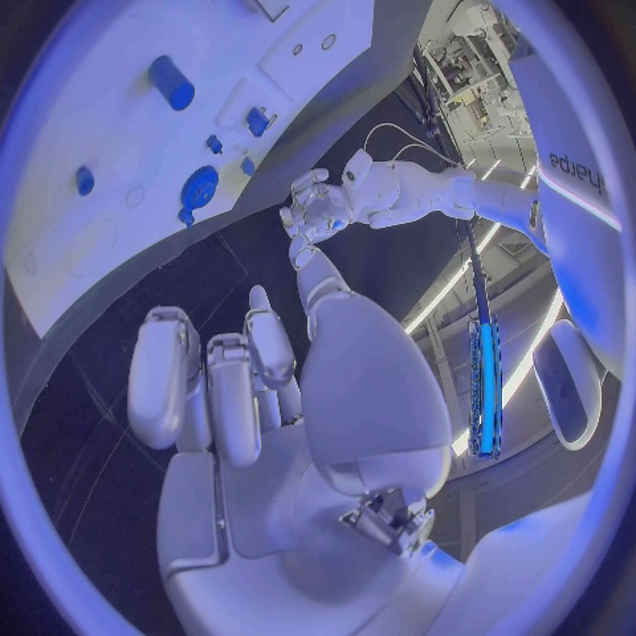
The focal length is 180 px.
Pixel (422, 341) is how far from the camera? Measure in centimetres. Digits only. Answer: 265
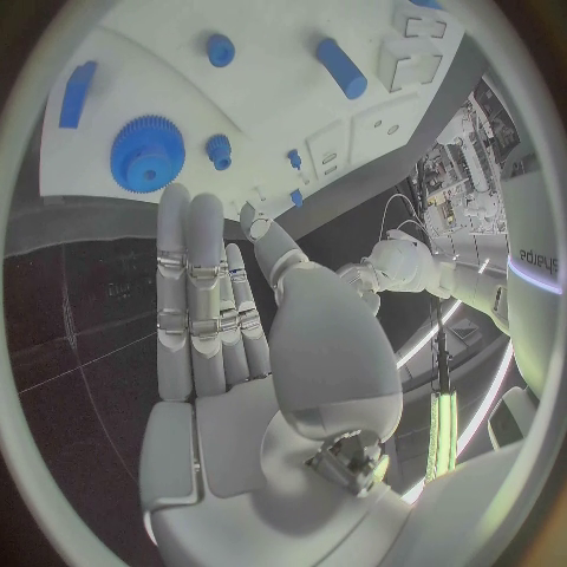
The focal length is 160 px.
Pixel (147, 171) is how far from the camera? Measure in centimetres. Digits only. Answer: 8
